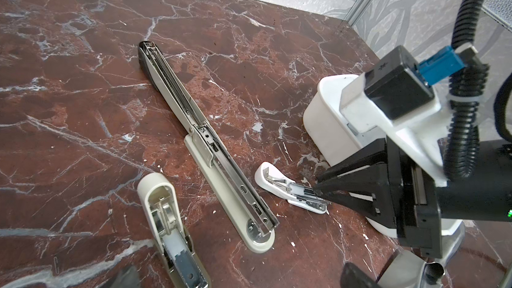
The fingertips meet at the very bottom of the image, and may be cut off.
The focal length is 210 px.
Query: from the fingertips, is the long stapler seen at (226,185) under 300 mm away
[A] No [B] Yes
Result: B
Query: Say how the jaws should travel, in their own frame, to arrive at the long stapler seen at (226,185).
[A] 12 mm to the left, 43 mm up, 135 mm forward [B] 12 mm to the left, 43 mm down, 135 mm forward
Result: B
